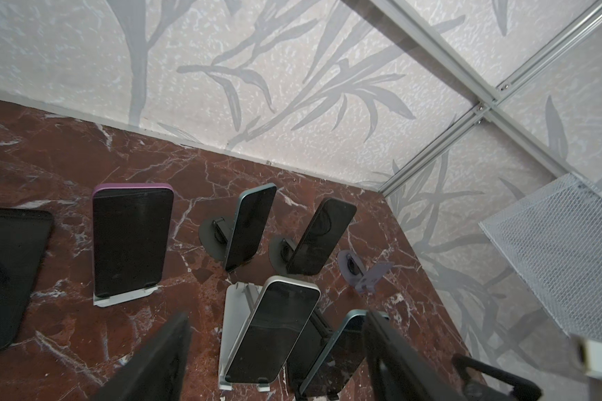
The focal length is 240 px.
Which direction and how far sideways to align the fingertips with the black phone near (335, 213)?
Answer: 9.7 cm right
Which direction and how far sideways to align the fingertips with the grey stand near (242, 295)?
Answer: 5.1 cm left
How far in front of the end effector tip, along its axis, is the black phone near (335, 213)?
Answer: roughly 25.8 cm
How much does the wrist need to advance for the fingertips to be even with the grey stand near (242, 295)?
Answer: roughly 19.6 cm
